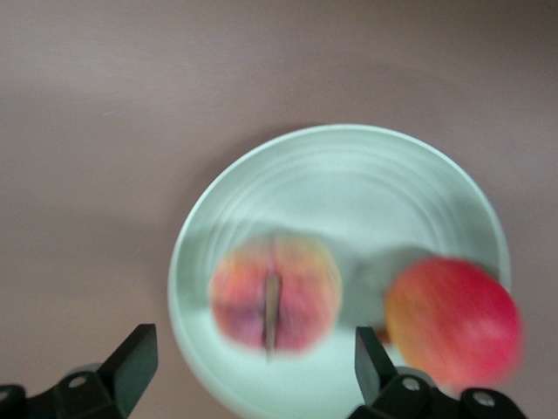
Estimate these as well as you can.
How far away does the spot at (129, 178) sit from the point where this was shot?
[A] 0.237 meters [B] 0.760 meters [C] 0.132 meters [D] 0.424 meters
[A] 0.237 meters
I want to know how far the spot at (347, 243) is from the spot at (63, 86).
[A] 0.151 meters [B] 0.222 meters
[B] 0.222 meters
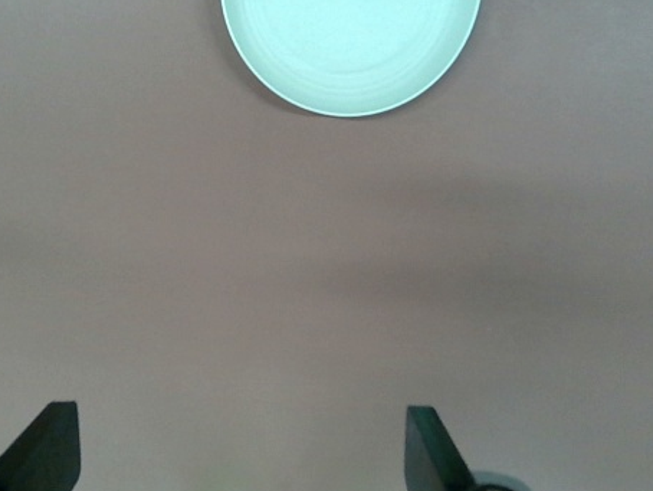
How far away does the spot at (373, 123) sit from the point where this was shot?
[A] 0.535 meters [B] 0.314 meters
[A] 0.535 meters
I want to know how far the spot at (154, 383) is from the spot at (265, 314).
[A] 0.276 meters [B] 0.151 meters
[B] 0.151 meters
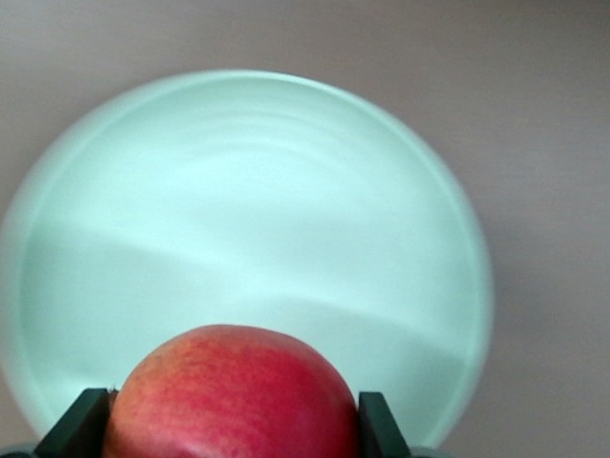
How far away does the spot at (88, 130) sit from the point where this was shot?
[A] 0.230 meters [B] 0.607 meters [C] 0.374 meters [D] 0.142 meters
[A] 0.230 meters
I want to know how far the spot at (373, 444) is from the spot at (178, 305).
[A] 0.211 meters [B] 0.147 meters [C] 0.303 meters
[B] 0.147 meters
